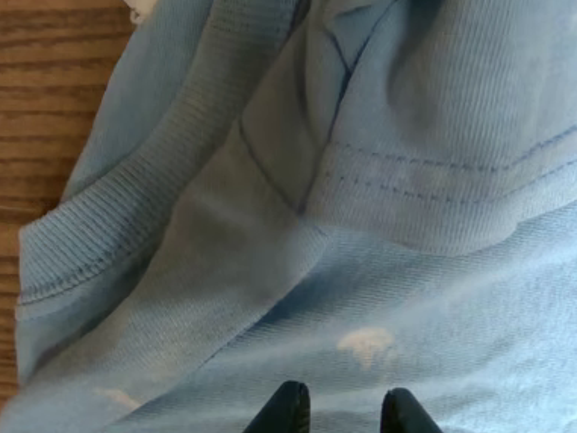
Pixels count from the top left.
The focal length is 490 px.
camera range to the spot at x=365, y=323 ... 13.1 centimetres
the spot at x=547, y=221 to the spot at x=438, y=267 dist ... 2.9 centimetres
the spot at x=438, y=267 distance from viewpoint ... 12.2 centimetres
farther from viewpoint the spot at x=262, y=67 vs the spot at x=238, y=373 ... The spot at x=238, y=373
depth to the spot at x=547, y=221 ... 11.5 centimetres
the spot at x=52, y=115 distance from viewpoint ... 12.3 centimetres
